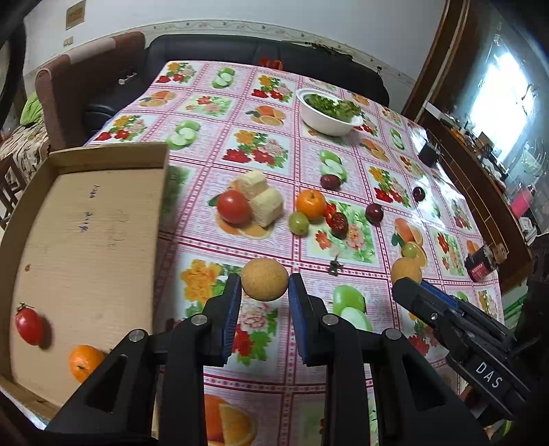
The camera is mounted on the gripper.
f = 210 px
How much distance lies between the bench seen at (274, 346) and the tan round fruit seen at (264, 280), point to point? In cm, please.
8.4 centimeters.
How much distance lies between the point at (260, 146) and the point at (311, 266), point to point? In cm, please.
20.4 centimeters.
How much distance lies between the point at (368, 243) and the point at (212, 231), point to point? In cm, please.
19.0 centimeters.
How much distance lies between the point at (129, 313) and the point at (373, 84), point to point? In cm, please.
177.5 centimeters.
